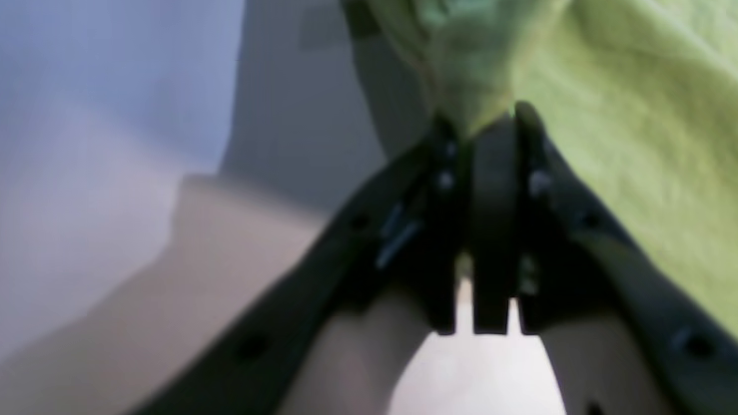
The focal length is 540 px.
Relative to the camera, the spot at (90, 322) sits at a depth of 7 inches.
Comparing the spot at (289, 188) with the spot at (335, 266), the object at greater depth is the spot at (289, 188).
Given the spot at (176, 323) and the spot at (725, 55), the farther one from the lens is the spot at (725, 55).
